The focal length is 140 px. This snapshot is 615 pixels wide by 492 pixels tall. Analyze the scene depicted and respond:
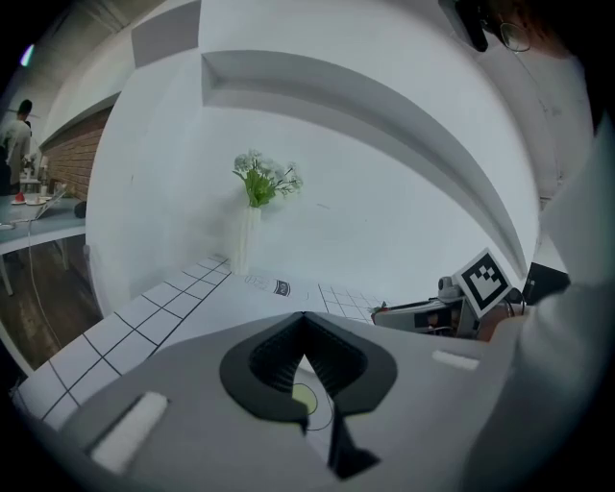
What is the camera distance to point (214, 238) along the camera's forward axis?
0.483 meters

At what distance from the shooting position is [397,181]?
1.663 ft

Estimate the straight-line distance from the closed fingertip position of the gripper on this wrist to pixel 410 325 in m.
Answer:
0.140

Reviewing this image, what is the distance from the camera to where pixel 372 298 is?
1.795 ft

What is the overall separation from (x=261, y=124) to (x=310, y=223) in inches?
16.05

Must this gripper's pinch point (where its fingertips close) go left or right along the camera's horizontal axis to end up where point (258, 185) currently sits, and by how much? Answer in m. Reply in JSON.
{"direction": "left", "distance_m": 0.128}

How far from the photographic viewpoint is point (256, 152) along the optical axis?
0.998 ft

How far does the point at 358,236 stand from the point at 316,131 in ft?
1.391

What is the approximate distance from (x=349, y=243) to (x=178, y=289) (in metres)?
0.539

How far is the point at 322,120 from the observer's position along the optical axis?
0.436 metres

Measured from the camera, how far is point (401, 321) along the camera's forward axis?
0.158 metres

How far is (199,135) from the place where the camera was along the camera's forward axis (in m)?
0.399

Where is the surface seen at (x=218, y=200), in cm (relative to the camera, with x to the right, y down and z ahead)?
(-31.3, -15.9, 46.0)

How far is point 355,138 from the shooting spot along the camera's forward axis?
46.0 cm

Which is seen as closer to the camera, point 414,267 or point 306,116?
point 306,116

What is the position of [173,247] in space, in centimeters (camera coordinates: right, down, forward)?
(-53.9, 1.0, 46.7)

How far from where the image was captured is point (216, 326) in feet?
0.702

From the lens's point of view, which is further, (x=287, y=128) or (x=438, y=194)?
(x=438, y=194)

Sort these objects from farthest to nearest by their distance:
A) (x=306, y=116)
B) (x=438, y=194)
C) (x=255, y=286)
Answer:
(x=438, y=194)
(x=306, y=116)
(x=255, y=286)

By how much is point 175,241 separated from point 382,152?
2.952ft

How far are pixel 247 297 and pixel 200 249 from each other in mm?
322

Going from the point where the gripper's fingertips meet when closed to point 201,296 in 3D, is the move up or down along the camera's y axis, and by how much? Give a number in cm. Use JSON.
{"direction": "down", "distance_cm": 5.9}

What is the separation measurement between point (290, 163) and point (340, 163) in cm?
21.3

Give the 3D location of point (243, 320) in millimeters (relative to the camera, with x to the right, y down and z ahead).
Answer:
(-124, 149, 254)

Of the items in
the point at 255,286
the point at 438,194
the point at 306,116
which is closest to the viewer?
the point at 255,286

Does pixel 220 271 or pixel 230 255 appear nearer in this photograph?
pixel 220 271

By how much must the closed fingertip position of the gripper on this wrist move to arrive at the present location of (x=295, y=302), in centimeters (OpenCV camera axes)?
(-3.8, 10.2, 26.7)
